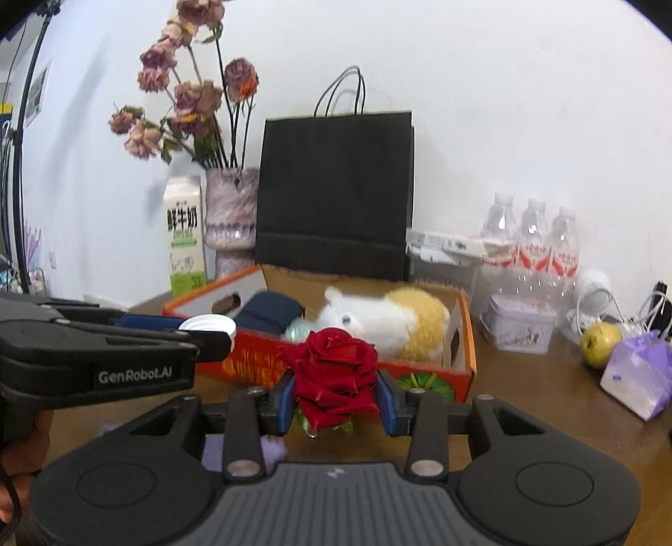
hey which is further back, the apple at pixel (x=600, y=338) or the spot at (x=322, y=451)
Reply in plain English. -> Between the spot at (x=322, y=451) and the apple at pixel (x=600, y=338), the one that lies farther from the camera is the apple at pixel (x=600, y=338).
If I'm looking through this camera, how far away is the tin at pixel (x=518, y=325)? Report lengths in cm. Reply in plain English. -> The tin at pixel (x=518, y=325) appears at a camera distance of 39.3 centimetres.
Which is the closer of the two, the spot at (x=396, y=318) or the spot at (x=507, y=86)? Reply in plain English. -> Between the spot at (x=396, y=318) and the spot at (x=507, y=86), the lens is nearest to the spot at (x=396, y=318).
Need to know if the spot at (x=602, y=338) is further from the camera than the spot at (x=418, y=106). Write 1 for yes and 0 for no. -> 0
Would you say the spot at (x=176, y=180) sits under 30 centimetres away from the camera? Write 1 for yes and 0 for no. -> 0
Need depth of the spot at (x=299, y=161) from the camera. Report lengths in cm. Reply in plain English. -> The spot at (x=299, y=161) lies at roughly 46.0 centimetres from the camera.
